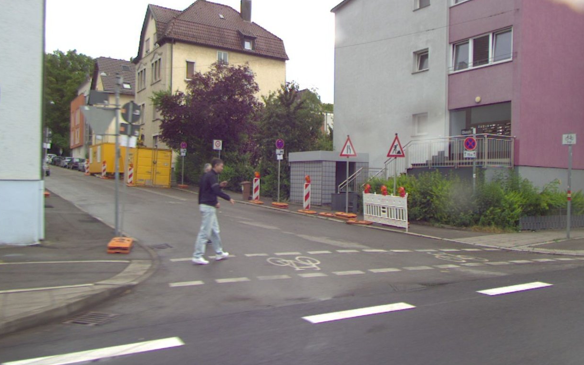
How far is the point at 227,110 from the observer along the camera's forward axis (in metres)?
31.1

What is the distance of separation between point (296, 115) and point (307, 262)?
1705 centimetres

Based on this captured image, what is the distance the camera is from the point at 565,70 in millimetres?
18890

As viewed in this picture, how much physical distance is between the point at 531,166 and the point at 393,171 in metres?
5.06

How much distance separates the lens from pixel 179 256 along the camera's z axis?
904 centimetres

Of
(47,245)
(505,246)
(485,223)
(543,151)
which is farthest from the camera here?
(543,151)

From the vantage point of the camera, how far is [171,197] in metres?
21.6

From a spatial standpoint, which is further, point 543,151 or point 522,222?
point 543,151

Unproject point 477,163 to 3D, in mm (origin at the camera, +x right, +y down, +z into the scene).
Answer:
(6422, -638, 16581)

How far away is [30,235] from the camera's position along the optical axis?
9671mm

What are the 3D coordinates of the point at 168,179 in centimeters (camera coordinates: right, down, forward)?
(-856, -23, 3212)

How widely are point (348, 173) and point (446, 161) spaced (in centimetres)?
736

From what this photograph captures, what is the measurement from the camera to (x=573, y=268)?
856 cm

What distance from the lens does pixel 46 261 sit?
776cm

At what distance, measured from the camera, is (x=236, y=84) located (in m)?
30.4

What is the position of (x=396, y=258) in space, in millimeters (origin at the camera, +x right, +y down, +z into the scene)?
(1946, 1372, 8861)

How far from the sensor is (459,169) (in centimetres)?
1714

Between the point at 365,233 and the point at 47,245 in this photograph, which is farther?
the point at 365,233

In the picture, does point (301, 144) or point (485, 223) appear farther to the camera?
point (301, 144)

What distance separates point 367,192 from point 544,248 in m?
5.77

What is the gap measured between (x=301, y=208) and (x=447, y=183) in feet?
19.0

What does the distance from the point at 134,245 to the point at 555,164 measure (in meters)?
16.2

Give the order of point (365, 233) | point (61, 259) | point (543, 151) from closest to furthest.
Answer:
point (61, 259) < point (365, 233) < point (543, 151)
